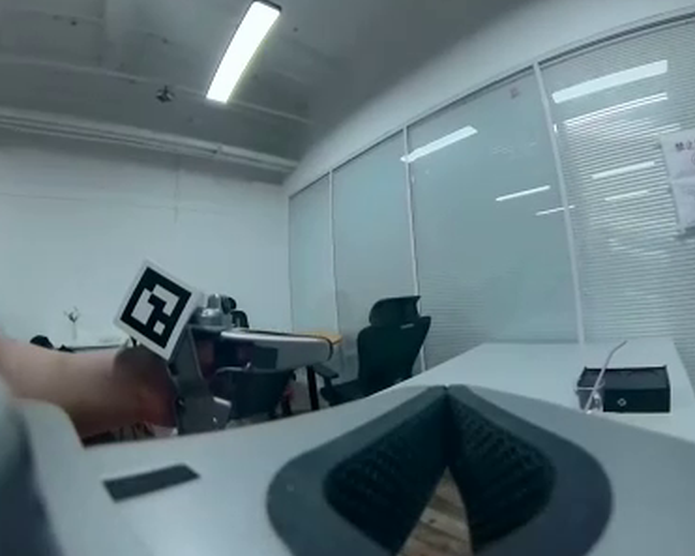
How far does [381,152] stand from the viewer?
2.290m

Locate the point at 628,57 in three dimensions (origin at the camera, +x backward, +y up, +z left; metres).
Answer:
(-0.690, 1.147, -1.338)

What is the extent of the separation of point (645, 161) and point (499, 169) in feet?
2.675

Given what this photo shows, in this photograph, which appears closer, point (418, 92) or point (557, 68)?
point (557, 68)

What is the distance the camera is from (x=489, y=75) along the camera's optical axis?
4.552 feet

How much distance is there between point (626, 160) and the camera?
81.4 centimetres

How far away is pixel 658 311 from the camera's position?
754 millimetres

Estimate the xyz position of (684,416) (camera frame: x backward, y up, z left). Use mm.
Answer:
(-315, -364, -714)

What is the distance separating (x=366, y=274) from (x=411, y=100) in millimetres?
1511

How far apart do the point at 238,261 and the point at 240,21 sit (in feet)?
8.611

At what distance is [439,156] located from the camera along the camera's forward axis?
1.775 metres

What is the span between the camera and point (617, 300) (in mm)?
915

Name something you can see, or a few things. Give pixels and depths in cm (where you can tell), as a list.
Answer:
- black box (634, 388): 43.5 cm
- desk (531, 365): 97.8 cm
- straw (606, 358)
- cup (591, 395): 49.1 cm

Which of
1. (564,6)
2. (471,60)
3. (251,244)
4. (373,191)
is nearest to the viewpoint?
(564,6)

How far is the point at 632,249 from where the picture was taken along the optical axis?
0.843 metres

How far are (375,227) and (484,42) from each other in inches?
65.60

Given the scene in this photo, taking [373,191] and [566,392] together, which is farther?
[373,191]

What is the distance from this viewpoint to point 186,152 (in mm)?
3145
